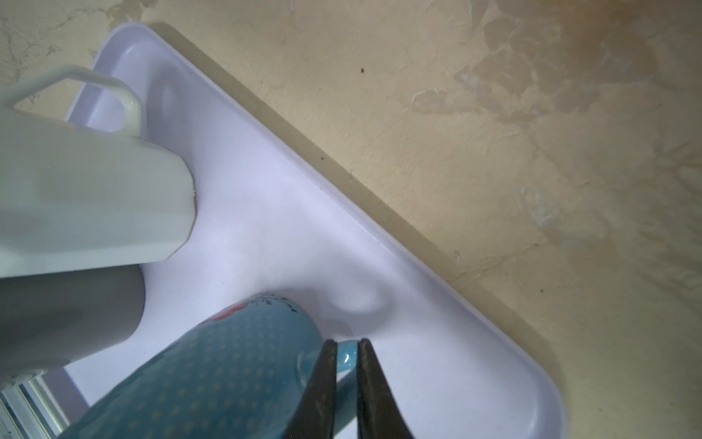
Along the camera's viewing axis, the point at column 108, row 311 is 17.3 centimeters out.
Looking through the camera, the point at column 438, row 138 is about 14.6 centimeters away.
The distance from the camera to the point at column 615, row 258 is 12.5 centimeters.
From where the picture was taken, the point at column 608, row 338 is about 12.5 centimeters away.
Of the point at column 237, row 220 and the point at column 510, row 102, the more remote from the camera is the point at column 237, row 220.
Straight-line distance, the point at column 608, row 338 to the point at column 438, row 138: 13.0 centimeters.
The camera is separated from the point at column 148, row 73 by 19.7 centimeters.
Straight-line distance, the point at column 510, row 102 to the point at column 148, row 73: 26.2 centimeters.
